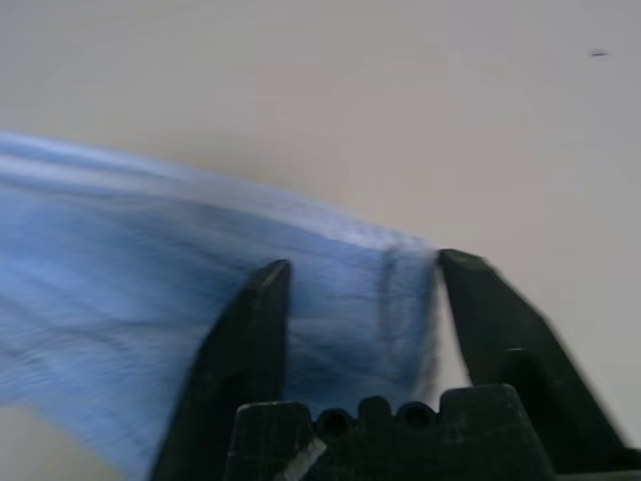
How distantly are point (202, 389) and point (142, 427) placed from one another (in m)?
0.061

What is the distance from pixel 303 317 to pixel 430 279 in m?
0.045

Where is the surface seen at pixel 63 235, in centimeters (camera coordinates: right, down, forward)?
(-8.6, -0.1, 13.3)

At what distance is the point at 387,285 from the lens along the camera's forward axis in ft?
0.436

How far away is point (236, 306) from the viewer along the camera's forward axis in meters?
0.096

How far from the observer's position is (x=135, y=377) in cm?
12.2

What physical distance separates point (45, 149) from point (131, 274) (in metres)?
0.070

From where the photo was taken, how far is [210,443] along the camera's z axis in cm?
6.8

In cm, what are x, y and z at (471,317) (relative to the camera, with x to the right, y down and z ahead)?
(3.9, 1.9, 9.8)

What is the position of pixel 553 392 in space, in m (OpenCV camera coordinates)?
(0.043, 0.027, 0.070)

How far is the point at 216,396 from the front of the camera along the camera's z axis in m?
0.073

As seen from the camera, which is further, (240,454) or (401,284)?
(401,284)

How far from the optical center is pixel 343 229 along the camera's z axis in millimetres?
140

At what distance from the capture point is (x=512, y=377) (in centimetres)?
8.1

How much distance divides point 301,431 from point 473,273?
62mm

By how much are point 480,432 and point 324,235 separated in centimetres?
8.8

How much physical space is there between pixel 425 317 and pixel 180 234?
0.088m

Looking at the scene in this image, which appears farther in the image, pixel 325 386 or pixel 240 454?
pixel 325 386

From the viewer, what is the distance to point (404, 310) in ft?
0.432

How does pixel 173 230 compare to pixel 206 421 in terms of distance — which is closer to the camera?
pixel 206 421

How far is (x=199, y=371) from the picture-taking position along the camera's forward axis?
7.9 cm
